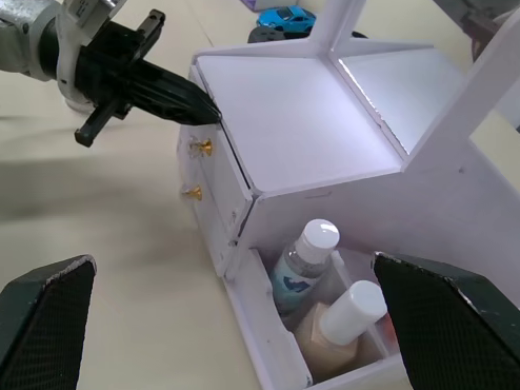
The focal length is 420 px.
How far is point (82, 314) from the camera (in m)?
0.093
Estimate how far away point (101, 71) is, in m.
0.293
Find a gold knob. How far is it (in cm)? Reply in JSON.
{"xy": [194, 193], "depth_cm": 37.6}
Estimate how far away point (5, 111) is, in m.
0.442
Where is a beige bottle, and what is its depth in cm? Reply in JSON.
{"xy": [330, 330], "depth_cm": 25.7}
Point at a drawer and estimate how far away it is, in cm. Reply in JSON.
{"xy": [285, 379], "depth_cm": 27.9}
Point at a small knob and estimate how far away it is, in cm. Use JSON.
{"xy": [196, 148], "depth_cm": 35.3}
